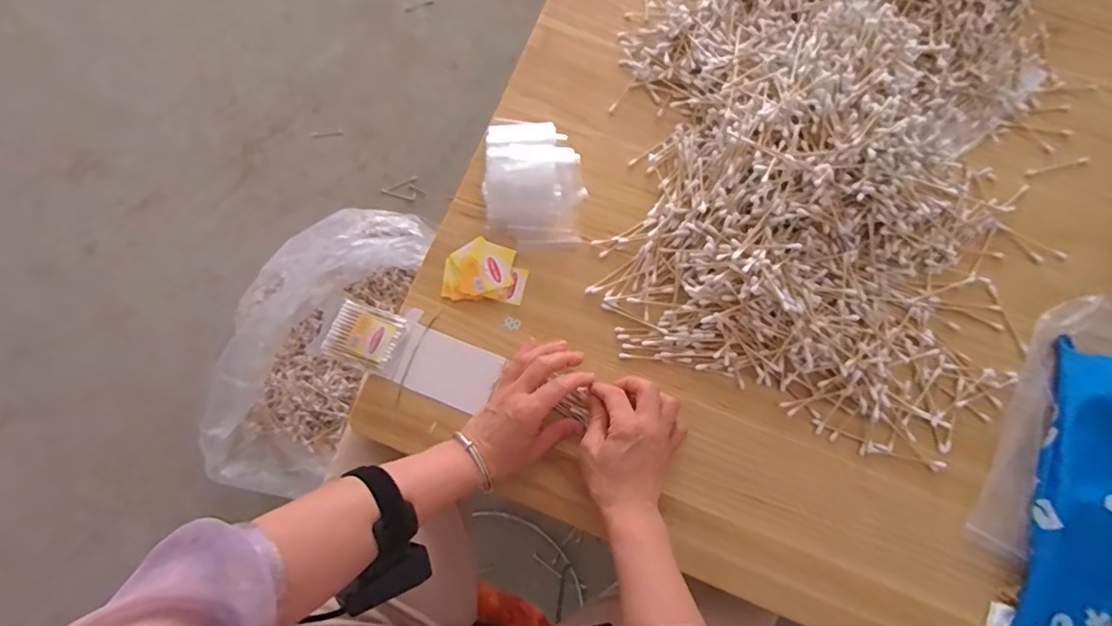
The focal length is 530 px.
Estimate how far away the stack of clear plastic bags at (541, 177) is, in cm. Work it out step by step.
Edges: (534, 122), (534, 246)
Actual size ≈ 12.6 cm
Size in pixels = 246 - 122 = 124 px
Depth = focal length · actual size / size in pixels = 530 · 12.6 / 124 = 53.9 cm
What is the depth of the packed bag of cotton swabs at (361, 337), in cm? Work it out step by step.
Edges: (330, 322), (401, 347)
Actual size ≈ 7.4 cm
Size in pixels = √((401 - 330)² + (347 - 322)²) = 75 px
Depth = focal length · actual size / size in pixels = 530 · 7.4 / 75 = 52.3 cm
